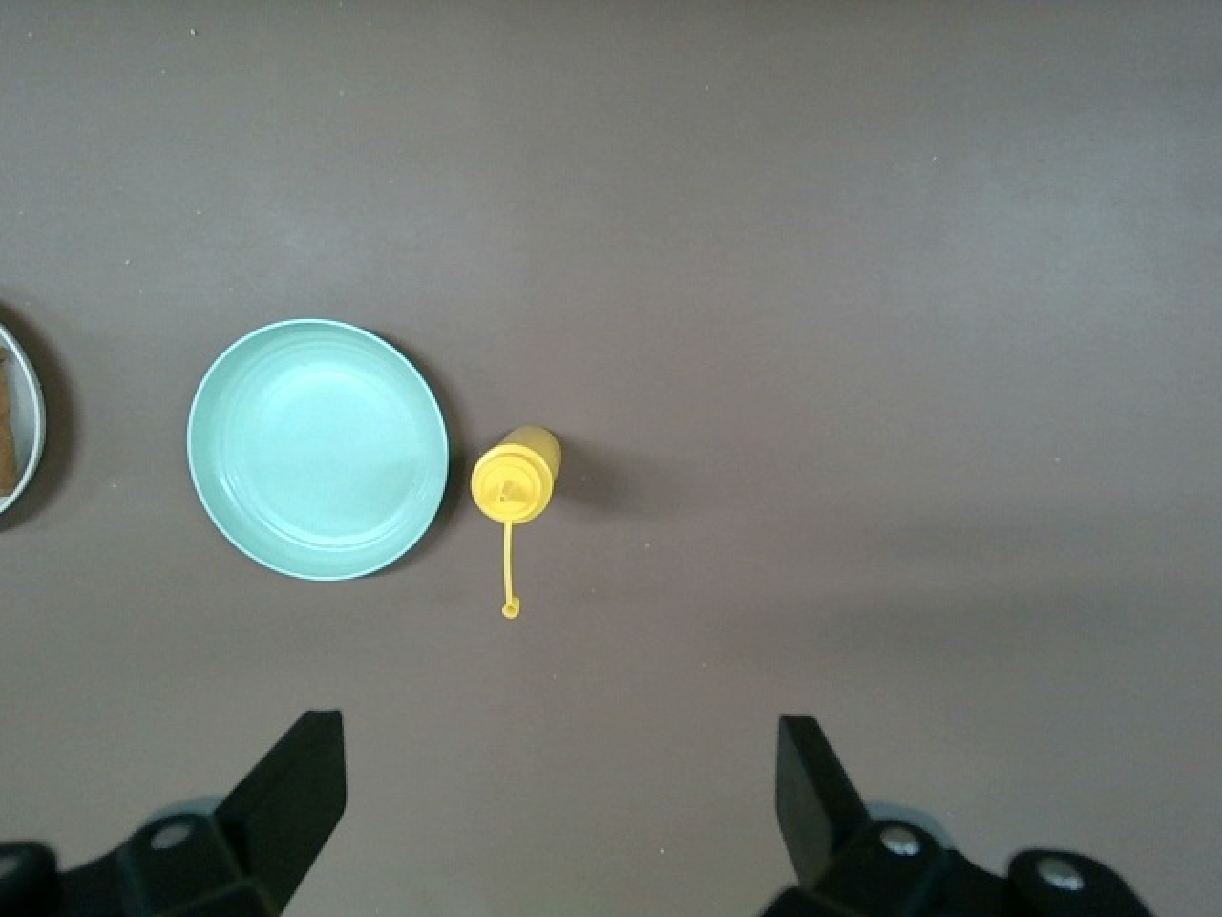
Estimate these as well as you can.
Q: How far back from the lens is the yellow squeeze bottle?
A: around 42.3 centimeters
Q: How far back from the lens is the mint-green plate?
A: around 56.9 centimeters
Q: Before I do anything, I need to know how wide the mint-green plate is.
A: around 19.8 centimeters
Q: Next, the distance between the yellow squeeze bottle near (516, 472) and the mint-green plate near (316, 430).
A: around 23.0 centimeters
